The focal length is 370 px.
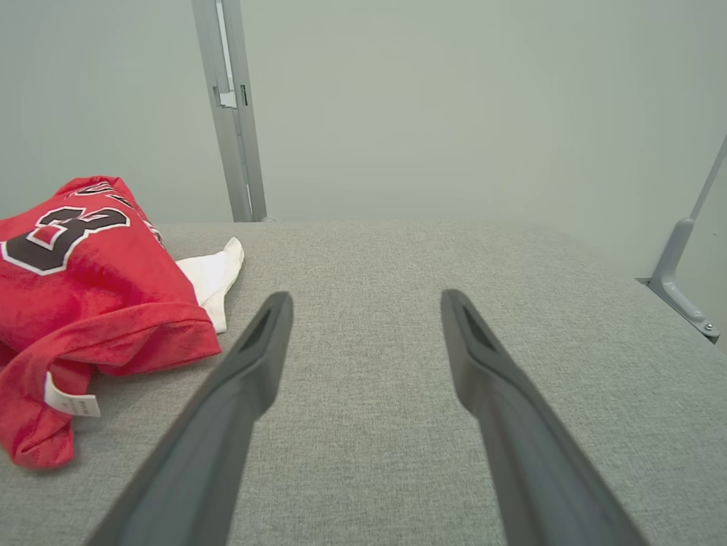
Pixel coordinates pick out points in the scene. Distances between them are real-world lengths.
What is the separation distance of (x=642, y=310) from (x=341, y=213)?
1.896 ft

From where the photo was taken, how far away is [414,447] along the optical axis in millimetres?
210

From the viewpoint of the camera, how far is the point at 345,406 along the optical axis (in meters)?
0.229

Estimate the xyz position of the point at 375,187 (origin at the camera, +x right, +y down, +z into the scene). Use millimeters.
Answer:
(26, -178, 781)

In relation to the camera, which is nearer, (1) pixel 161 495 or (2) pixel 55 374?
(1) pixel 161 495

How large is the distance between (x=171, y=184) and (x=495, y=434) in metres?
0.816

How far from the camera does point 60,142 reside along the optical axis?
0.685 m

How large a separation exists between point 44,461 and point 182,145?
2.143 feet

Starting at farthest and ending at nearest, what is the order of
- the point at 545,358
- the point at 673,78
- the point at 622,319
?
the point at 673,78 > the point at 622,319 > the point at 545,358

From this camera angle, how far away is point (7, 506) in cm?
17.2

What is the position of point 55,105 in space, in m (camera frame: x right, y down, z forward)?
(-0.572, -0.312, 0.651)

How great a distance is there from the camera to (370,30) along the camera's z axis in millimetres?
634

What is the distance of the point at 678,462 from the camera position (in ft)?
0.692

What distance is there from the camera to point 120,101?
65.8 centimetres

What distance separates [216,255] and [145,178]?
50.2cm

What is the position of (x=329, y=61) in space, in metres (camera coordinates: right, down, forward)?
(-0.060, -0.376, 0.655)

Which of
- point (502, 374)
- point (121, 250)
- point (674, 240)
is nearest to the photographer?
point (502, 374)

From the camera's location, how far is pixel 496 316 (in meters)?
0.312

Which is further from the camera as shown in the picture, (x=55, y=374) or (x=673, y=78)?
(x=673, y=78)

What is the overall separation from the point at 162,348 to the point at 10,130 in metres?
0.778

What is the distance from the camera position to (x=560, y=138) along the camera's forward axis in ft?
2.458

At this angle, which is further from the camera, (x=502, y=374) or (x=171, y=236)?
(x=171, y=236)

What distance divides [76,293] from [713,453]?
40.7 centimetres
